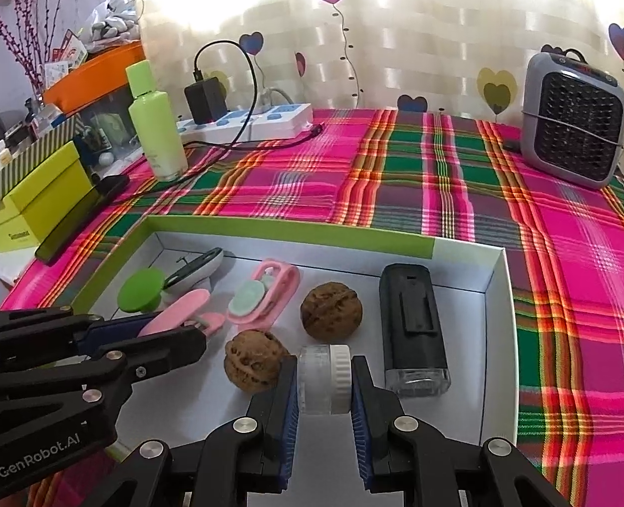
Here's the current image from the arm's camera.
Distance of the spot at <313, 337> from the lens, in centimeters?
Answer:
The spot at <313, 337> sits about 14.5 cm away.
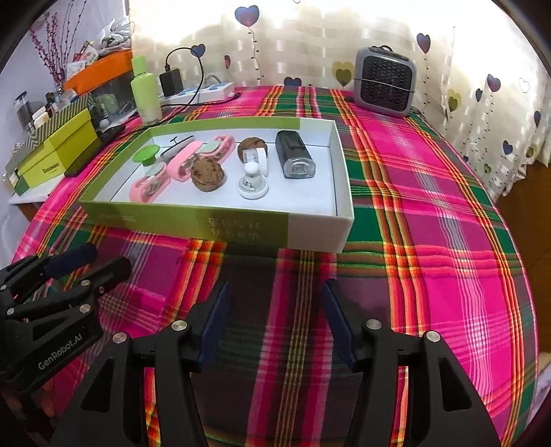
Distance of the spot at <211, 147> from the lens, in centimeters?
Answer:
The spot at <211, 147> sits about 19.3 cm away.
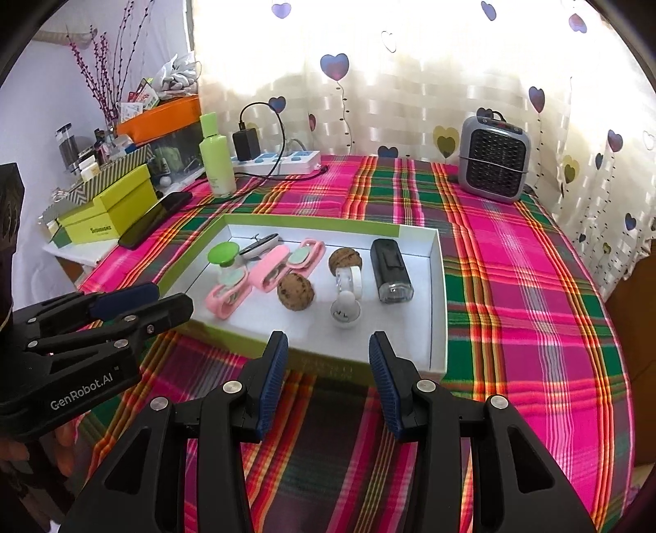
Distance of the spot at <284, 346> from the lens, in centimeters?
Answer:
The spot at <284, 346> sits about 10.1 cm away.
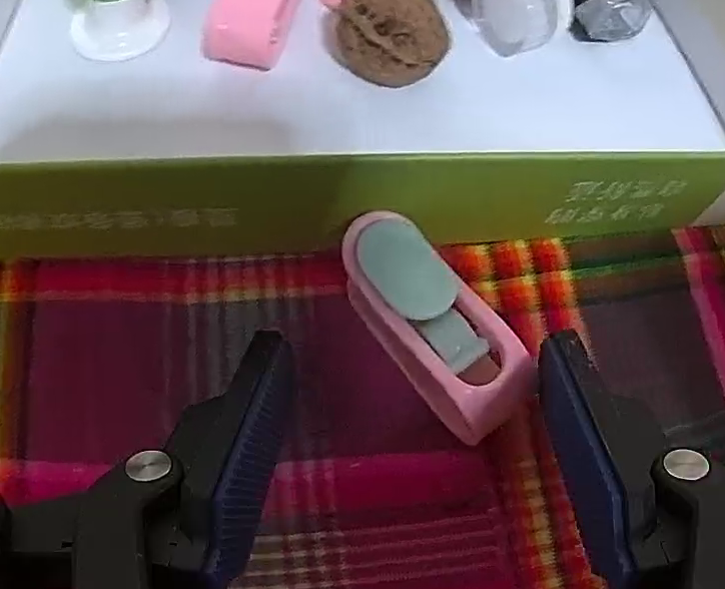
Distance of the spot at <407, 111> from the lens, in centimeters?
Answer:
The spot at <407, 111> sits about 16.3 cm away.
